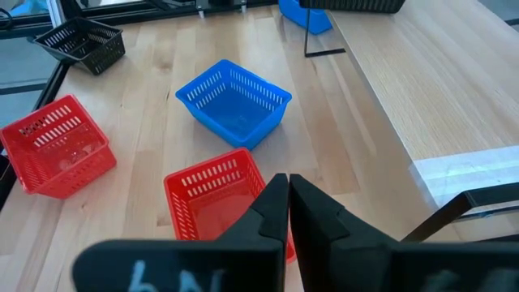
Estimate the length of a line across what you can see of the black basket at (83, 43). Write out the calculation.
Real size ≈ 15.6 cm
Opposite edges: (52, 29), (119, 57)
Size in pixels = √((119 − 52)² + (57 − 29)²) = 73 px
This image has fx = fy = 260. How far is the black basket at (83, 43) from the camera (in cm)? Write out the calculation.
Depth = focal length × real size ÷ size in pixels = 260 × 15.6 ÷ 73 = 55.6 cm
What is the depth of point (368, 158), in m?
0.38
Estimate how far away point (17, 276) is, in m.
0.30
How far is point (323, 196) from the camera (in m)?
0.08
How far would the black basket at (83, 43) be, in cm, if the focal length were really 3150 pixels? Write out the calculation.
Depth = focal length × real size ÷ size in pixels = 3150 × 15.6 ÷ 73 = 673.2 cm
